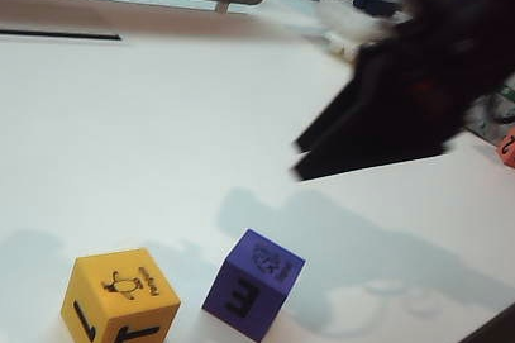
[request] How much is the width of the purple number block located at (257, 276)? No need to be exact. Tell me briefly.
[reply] I'd put it at 5 cm.
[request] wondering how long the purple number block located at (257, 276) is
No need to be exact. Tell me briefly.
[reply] Probably 7 cm.
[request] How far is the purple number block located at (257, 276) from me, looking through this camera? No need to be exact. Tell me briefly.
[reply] 40 cm, roughly.
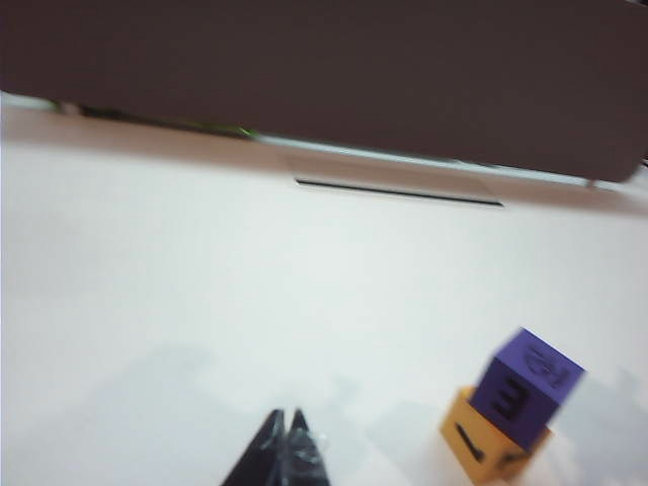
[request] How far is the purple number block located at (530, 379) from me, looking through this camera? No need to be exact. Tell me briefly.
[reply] 31 cm, roughly.
